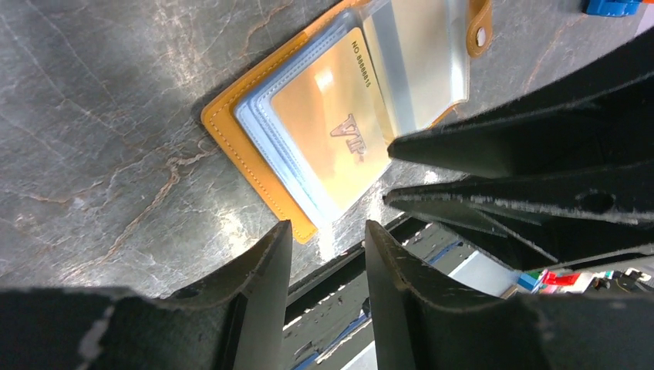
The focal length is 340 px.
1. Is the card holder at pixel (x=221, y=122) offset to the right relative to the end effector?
no
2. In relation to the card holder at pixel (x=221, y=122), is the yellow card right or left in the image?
right
